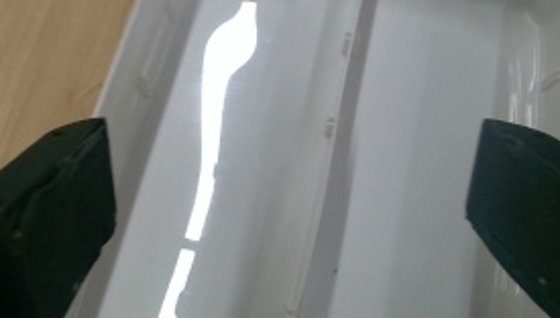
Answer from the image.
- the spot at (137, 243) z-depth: 0.258m.
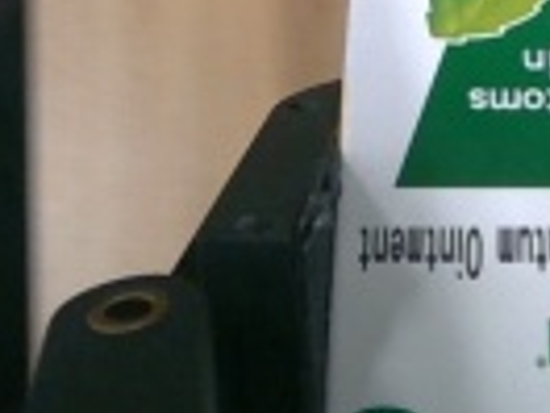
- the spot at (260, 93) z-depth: 0.309m.
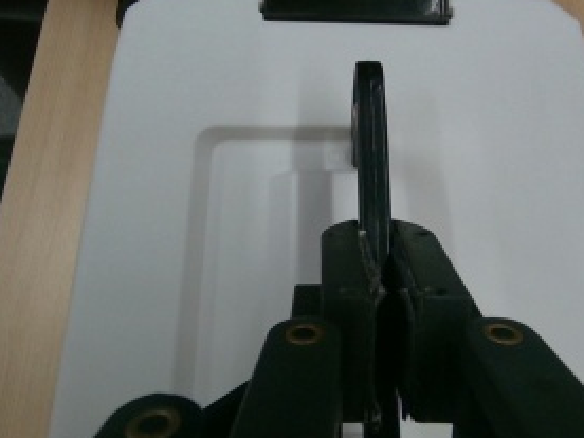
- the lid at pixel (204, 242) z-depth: 0.170m.
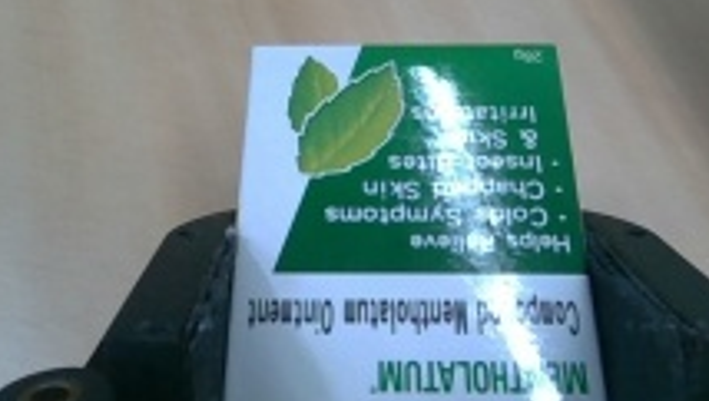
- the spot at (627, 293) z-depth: 0.077m.
